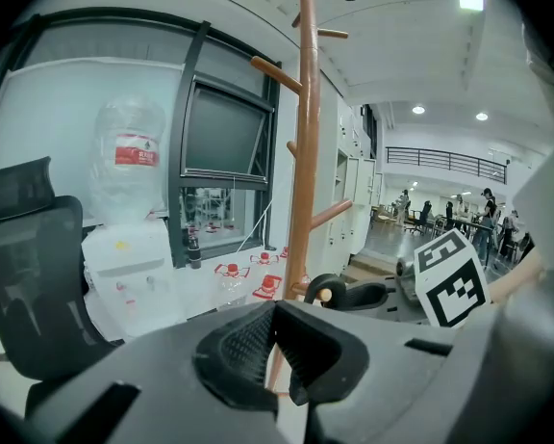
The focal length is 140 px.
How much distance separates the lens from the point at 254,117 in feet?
4.50

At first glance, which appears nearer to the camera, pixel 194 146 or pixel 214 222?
pixel 194 146

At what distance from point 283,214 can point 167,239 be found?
1136mm

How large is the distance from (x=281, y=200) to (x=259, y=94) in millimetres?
1323

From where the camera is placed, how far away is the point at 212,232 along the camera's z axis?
1693mm

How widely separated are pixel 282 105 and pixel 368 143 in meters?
1.30

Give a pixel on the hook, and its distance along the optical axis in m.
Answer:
[323,292], 0.166 m

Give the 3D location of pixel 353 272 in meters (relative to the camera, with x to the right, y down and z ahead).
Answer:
(1.007, 0.647, 1.724)

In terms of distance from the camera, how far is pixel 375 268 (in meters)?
1.66

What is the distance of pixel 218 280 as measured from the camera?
0.87 m

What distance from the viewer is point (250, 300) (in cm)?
70.8

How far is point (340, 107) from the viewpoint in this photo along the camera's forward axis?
3.266 ft

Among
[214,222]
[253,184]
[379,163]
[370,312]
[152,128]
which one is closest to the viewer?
[370,312]

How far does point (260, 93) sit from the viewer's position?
1419mm

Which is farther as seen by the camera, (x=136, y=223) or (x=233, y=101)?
(x=233, y=101)

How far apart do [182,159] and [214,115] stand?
0.57 meters

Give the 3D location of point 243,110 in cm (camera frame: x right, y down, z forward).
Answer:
(-32.6, -114.0, 126.0)

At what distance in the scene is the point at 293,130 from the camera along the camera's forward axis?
1.28 metres
